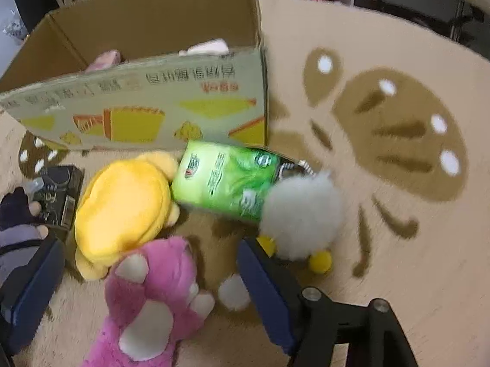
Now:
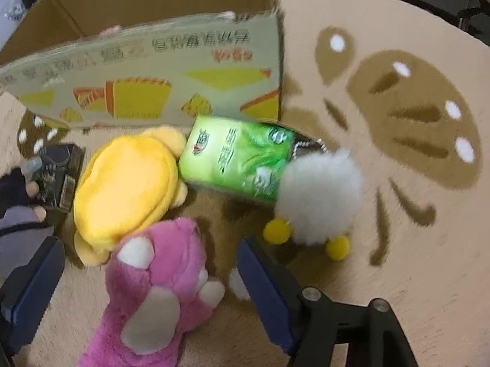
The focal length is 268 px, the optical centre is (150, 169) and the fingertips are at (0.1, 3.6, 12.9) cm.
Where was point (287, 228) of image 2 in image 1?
[271, 244]
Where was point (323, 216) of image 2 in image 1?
[305, 234]
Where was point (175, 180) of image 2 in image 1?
[168, 202]
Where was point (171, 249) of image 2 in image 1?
[164, 265]
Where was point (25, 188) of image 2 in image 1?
[28, 207]
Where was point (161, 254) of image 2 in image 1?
[155, 269]
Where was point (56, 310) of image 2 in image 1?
[58, 321]
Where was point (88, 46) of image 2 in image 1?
[86, 78]
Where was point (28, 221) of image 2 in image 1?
[31, 238]
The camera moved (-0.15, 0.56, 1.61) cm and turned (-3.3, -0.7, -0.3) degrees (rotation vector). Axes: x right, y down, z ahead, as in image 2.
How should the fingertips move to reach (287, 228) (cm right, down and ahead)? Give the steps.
In image 1: (271, 244)
Lens distortion: too large to triangulate
Depth by eye ≈ 13.9 cm
Right of the camera ≈ 8.0 cm
Down from the camera ≈ 3.4 cm
From the fingertips = (right, down, depth) − fingertips = (8.0, 3.4, 13.9) − (0.1, 3.6, 12.9) = (7.9, -0.2, 1.0) cm
Between the fingers? no
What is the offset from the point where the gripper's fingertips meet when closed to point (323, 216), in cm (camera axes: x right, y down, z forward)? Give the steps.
In image 1: (305, 234)
Lens distortion: too large to triangulate
Depth by eye ≈ 12.5 cm
Right of the camera ≈ 9.6 cm
Down from the camera ≈ 2.6 cm
From the fingertips = (right, down, depth) − fingertips = (9.6, 2.6, 12.5) − (0.1, 3.6, 12.9) = (9.5, -1.0, -0.4) cm
Between the fingers? no
